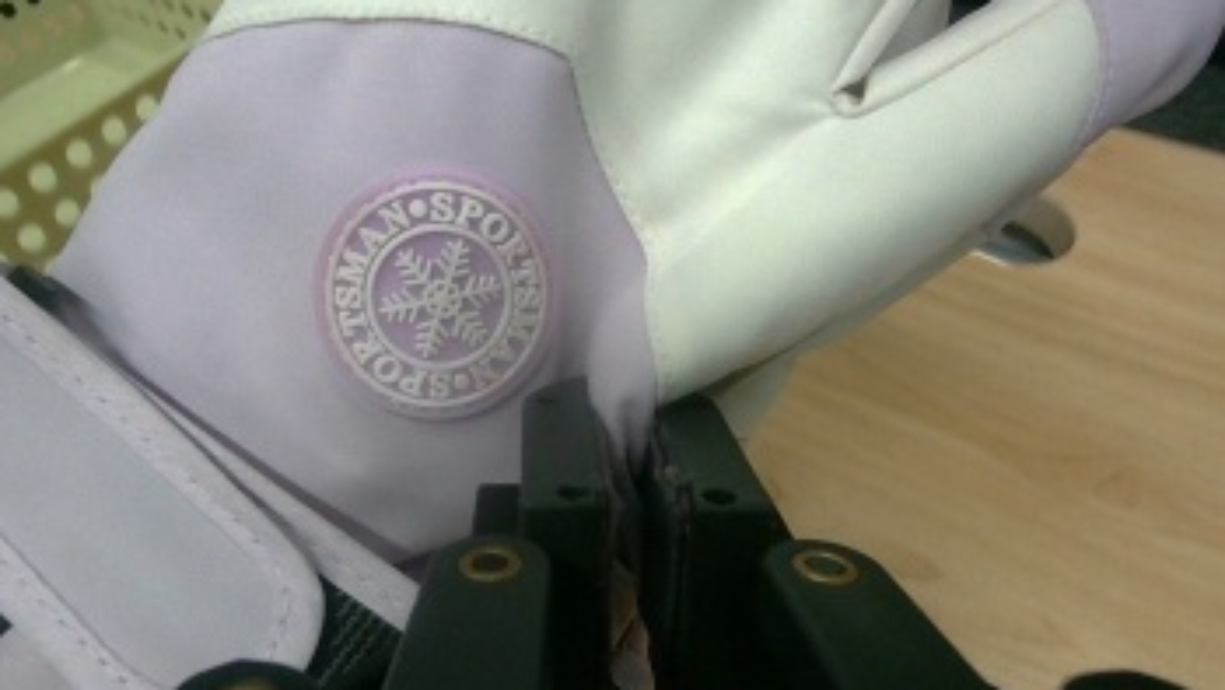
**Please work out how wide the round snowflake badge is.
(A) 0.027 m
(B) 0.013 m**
(A) 0.027 m

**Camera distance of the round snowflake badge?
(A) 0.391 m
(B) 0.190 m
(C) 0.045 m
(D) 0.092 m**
(D) 0.092 m

